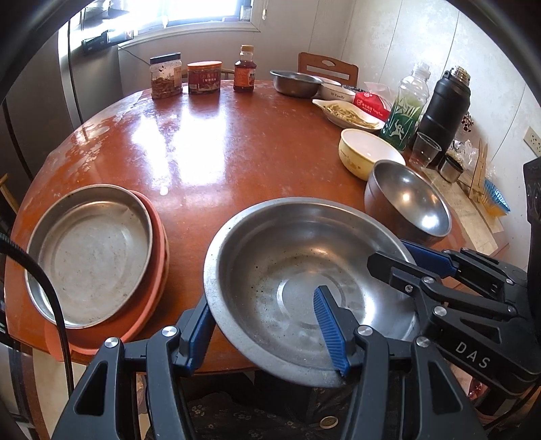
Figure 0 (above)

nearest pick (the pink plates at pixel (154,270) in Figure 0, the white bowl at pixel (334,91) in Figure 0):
the pink plates
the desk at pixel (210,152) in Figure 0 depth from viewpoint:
281 mm
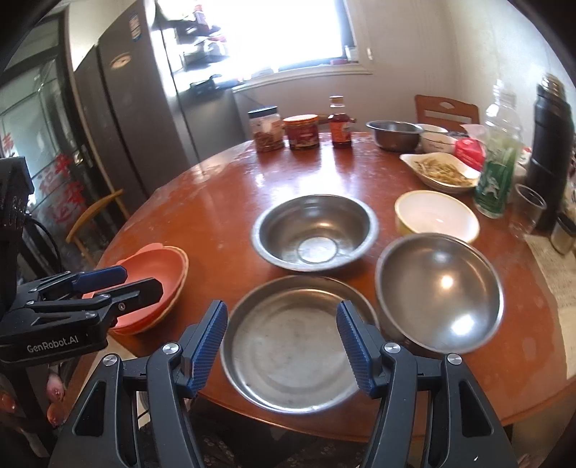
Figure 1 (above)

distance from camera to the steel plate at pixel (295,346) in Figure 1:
189 mm
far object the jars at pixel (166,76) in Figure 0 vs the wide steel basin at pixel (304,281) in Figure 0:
the jars
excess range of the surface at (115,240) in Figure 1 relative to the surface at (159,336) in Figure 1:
210 mm
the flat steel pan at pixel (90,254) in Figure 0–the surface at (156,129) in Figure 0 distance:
296 mm
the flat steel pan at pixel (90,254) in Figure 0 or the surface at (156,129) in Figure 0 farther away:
the surface at (156,129) in Figure 0
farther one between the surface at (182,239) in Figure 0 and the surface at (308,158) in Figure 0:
the surface at (308,158) in Figure 0
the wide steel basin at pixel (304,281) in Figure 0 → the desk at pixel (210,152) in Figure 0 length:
233 mm
